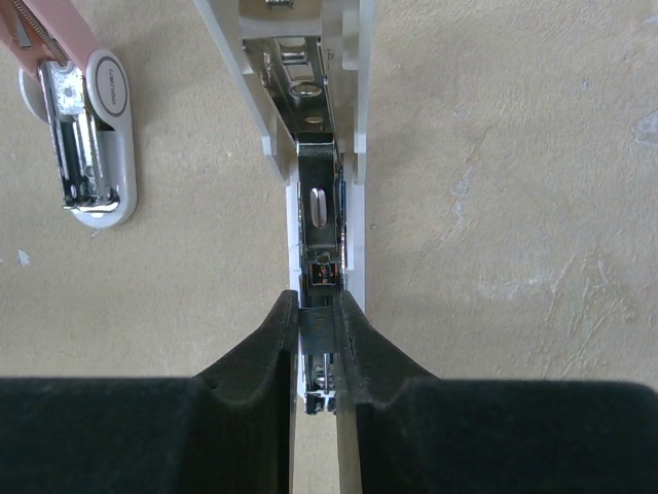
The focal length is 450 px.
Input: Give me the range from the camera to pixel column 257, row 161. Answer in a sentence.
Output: Looking through the camera, pixel column 257, row 161 is about 17.7 cm away.
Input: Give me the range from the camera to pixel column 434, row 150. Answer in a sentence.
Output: Looking through the camera, pixel column 434, row 150 is about 17.2 cm away.
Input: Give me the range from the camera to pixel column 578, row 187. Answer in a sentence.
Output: Looking through the camera, pixel column 578, row 187 is about 17.1 cm away.
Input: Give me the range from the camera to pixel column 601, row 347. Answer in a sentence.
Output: Looking through the camera, pixel column 601, row 347 is about 18.2 cm away.
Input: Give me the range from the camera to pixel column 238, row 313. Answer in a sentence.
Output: Looking through the camera, pixel column 238, row 313 is about 18.9 cm away.
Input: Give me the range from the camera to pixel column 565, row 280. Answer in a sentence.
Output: Looking through the camera, pixel column 565, row 280 is about 17.8 cm away.
